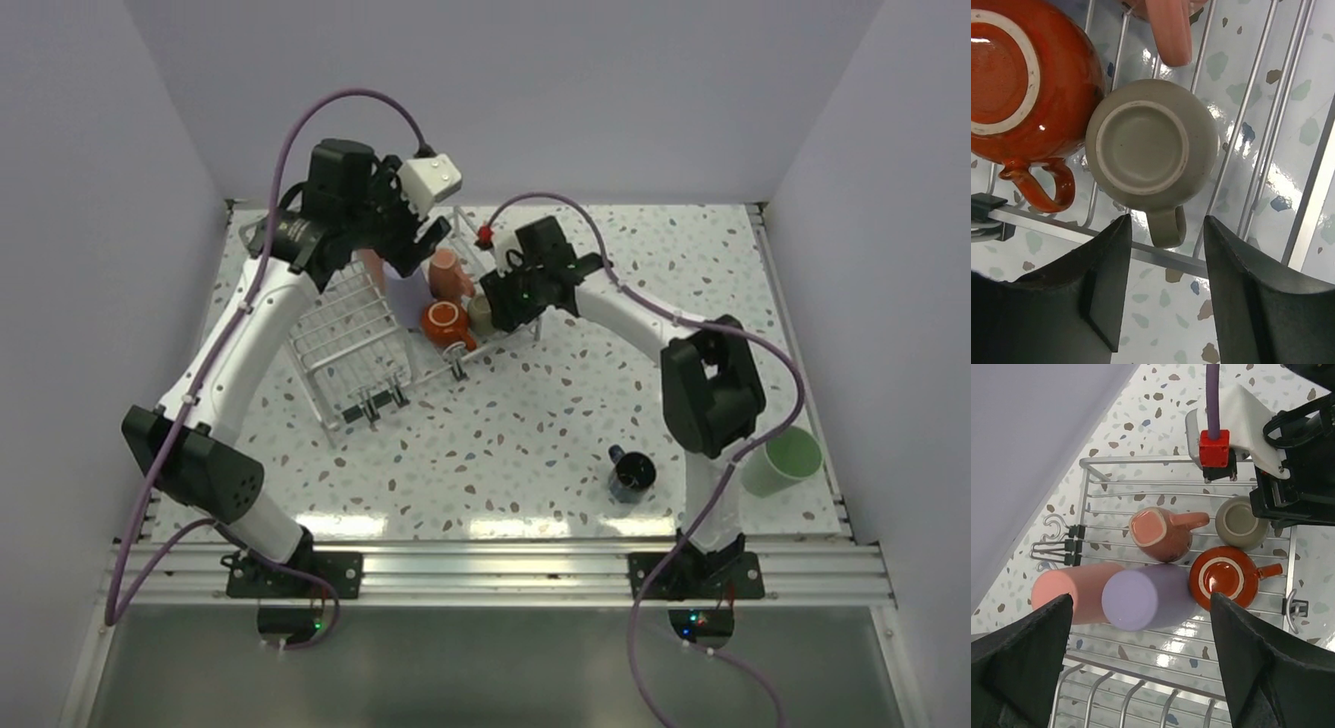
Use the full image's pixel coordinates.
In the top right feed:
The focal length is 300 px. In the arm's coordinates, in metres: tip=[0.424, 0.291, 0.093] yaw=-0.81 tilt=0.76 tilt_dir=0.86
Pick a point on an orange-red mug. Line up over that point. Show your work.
Orange-red mug: pixel (993, 72)
Going straight down, the gripper lands at: (1166, 222)
Offset right in the picture ≈ -0.070 m
Offset up in the picture ≈ 0.068 m
Picture right, in the arm's axes = (cos(yaw), sin(yaw)) = (cos(-0.81), sin(-0.81)) = (0.689, -0.724)
Picture up, in the arm's axes = (-sin(yaw), cos(yaw)) = (0.724, 0.689)
Move = offset right · picture right + offset up · picture up = -0.070 · (0.689, -0.724) + 0.068 · (0.724, 0.689) = (0.001, 0.098) m
New position = tip + move = (0.424, 0.291) + (0.001, 0.098) = (0.425, 0.389) m
Length of the move = √(0.001² + 0.098²) = 0.098 m
Already lined up (within 0.02 m)? 0.098 ≥ 0.02, so no
